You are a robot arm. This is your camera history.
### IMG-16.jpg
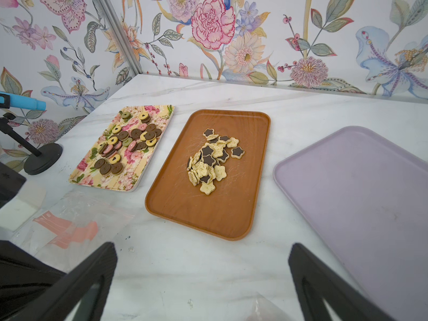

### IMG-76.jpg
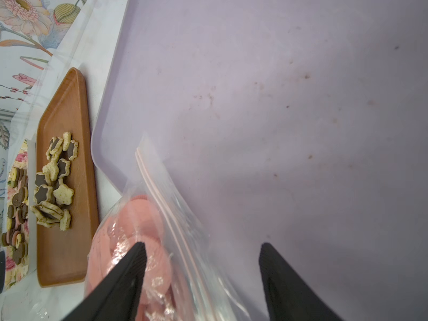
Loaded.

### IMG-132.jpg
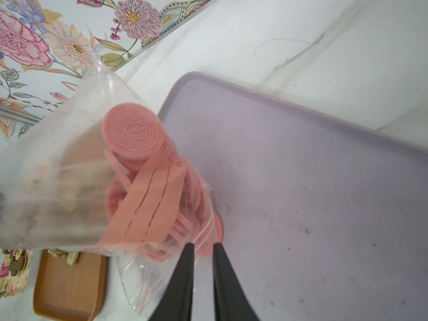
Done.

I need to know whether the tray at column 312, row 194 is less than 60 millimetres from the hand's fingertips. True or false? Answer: False.
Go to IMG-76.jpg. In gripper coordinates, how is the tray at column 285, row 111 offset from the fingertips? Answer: Right: 49 millimetres, up: 61 millimetres and forward: 46 millimetres.
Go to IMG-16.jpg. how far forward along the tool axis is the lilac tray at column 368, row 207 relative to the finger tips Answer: Around 159 millimetres.
